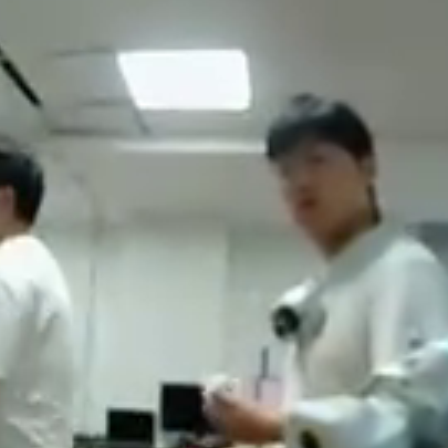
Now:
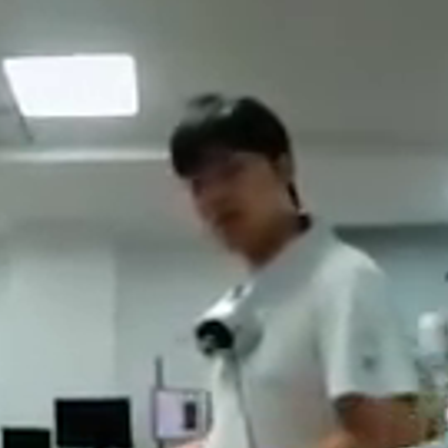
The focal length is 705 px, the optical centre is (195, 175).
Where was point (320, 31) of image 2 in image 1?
[425, 29]
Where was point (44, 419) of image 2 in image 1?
[149, 402]
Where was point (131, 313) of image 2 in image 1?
[239, 301]
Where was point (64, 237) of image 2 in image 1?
[176, 225]
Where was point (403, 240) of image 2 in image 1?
out of view
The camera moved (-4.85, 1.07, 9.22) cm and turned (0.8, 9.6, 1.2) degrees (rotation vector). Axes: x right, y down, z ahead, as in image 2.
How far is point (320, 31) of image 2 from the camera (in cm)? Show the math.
Match in image 1: (425, 29)
Lens distortion: too large to triangulate
Depth ~ 298.1 cm
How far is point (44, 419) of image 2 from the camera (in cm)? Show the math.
Match in image 1: (149, 402)
Lens distortion: too large to triangulate
Depth ~ 480.5 cm
